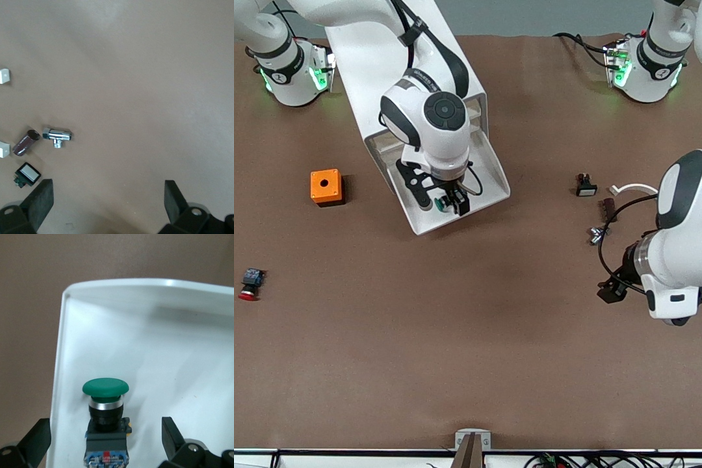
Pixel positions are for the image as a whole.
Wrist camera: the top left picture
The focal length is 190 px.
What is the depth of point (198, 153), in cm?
39.9
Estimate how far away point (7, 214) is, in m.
0.101
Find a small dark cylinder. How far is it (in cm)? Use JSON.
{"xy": [25, 141], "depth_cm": 40.5}
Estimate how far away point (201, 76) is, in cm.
35.0
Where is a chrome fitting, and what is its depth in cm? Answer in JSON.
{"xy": [58, 134], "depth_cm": 39.9}
